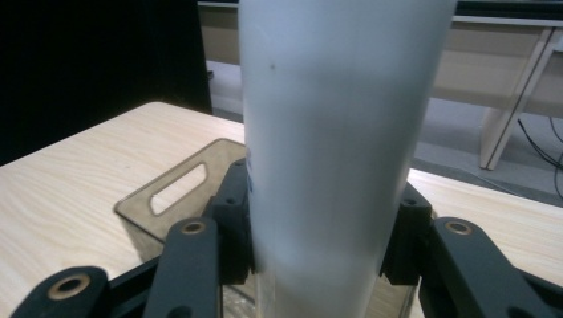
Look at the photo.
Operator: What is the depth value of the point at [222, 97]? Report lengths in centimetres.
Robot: About 227.7 centimetres.
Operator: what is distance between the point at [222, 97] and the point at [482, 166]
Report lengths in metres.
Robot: roughly 1.778 metres
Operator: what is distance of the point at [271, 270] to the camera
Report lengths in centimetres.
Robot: The camera is 7.4 centimetres from the point at [271, 270].
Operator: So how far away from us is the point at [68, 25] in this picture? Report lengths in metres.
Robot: Its depth is about 0.955 metres.
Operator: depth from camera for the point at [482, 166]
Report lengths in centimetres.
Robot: Roughly 146.5 centimetres from the viewpoint.
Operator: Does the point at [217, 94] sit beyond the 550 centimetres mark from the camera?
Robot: nope
